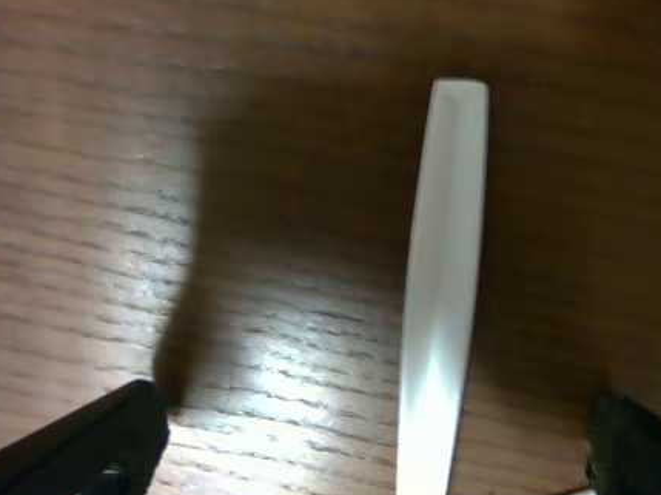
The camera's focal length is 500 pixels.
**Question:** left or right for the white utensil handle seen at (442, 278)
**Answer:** right

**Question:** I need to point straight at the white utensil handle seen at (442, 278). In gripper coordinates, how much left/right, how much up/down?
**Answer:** right by 0.5 inches; up by 1.1 inches

